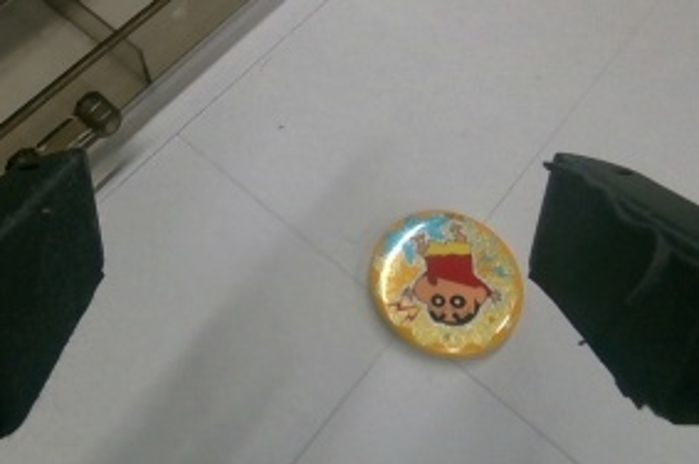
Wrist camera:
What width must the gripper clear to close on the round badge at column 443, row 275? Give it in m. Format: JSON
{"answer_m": 0.044}
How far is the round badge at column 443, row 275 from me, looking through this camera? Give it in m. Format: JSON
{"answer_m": 0.152}
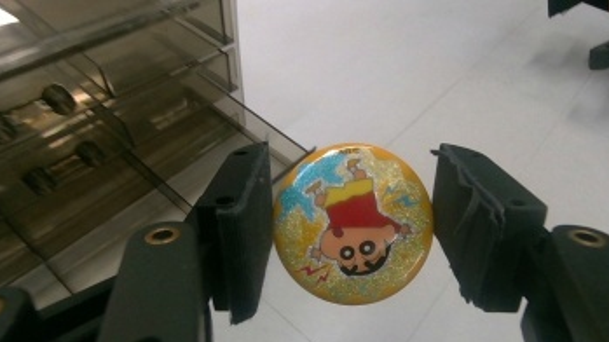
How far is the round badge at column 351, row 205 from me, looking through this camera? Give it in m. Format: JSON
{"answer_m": 0.094}
